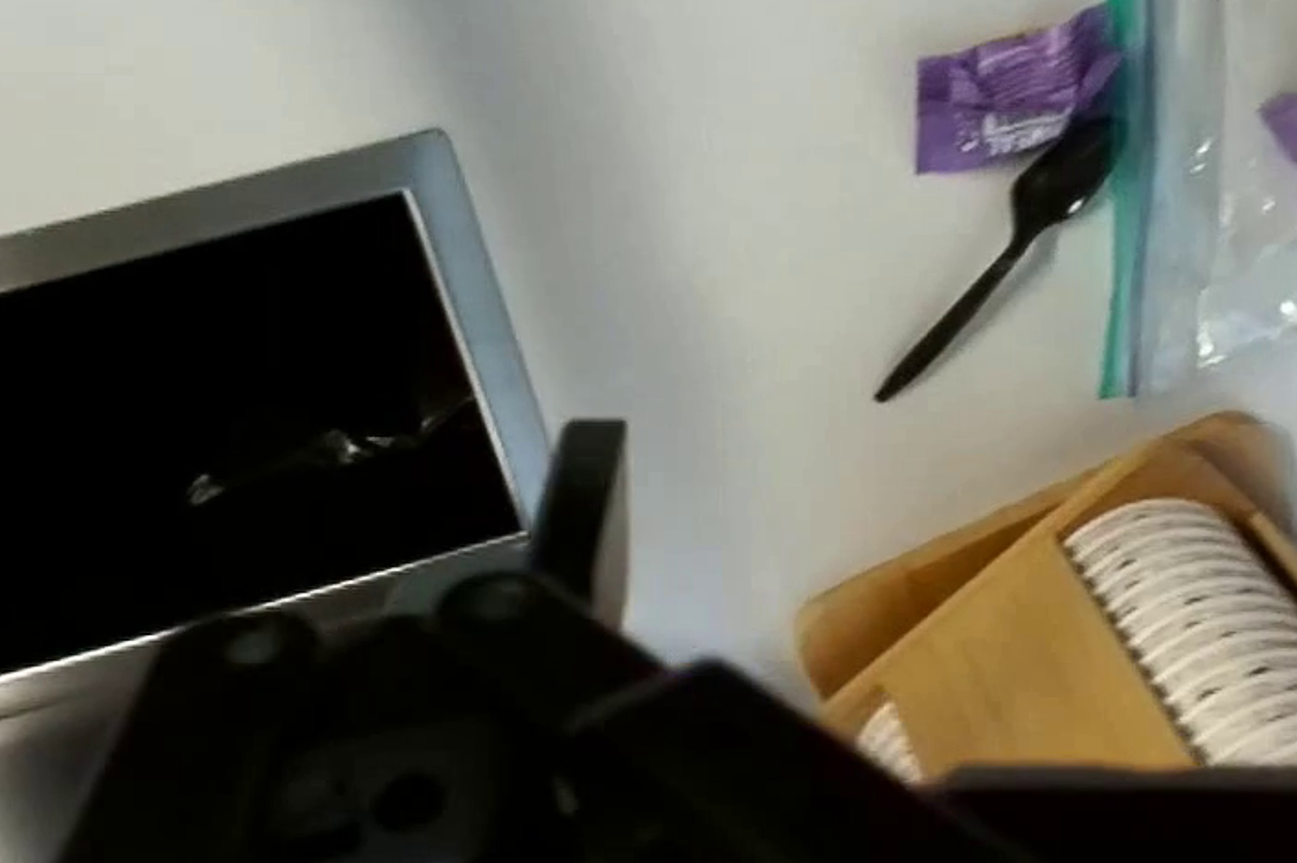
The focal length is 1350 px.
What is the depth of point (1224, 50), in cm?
46.5
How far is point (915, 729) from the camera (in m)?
0.532
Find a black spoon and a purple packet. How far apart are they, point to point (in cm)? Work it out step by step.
Black spoon: at (1060, 180), depth ≈ 46.9 cm
Purple packet: at (1003, 89), depth ≈ 44.4 cm
Gap across the image ≈ 3.7 cm
Depth gap = 46.9 - 44.4 = 2.5 cm
Total distance = sqrt(gap across the image^2 + depth gap^2) = sqrt(3.7^2 + 2.5^2) = 4.5 cm
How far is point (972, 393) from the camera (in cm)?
53.4
